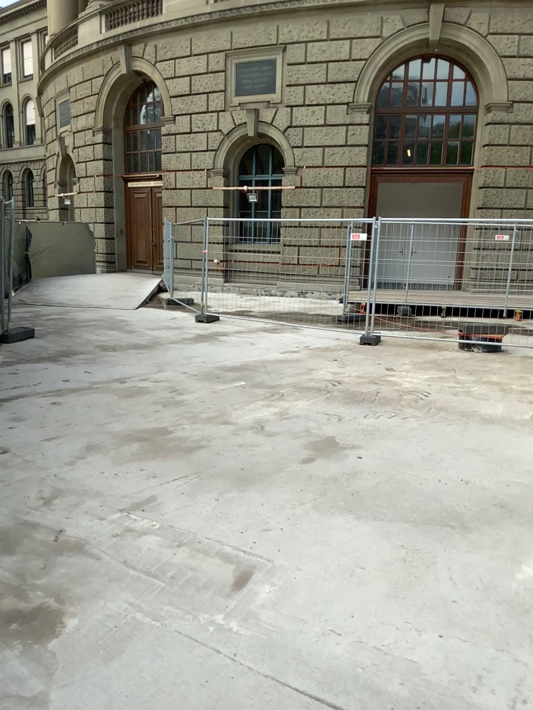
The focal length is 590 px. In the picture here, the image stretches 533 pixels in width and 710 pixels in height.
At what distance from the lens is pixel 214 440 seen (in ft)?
14.3

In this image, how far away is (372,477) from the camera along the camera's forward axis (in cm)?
377

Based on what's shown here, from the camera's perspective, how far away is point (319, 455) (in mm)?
4145

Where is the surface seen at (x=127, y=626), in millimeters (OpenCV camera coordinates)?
(-520, 1019, 2189)

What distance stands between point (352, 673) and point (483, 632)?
597mm

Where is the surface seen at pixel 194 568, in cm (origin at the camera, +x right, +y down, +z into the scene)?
(-32, 95, 260)

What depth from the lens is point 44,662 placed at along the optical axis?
78.8 inches

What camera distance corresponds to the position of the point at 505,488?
3.69m

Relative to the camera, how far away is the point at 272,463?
3949 millimetres

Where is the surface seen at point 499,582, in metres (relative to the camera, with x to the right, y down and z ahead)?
(1.03, 1.02, 2.61)

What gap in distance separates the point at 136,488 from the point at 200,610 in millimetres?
1280

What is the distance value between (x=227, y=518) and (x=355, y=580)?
802mm

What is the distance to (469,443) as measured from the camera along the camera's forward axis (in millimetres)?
4504

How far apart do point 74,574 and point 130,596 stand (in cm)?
31

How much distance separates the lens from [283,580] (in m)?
2.54

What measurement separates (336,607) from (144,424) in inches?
105

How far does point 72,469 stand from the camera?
3721 millimetres
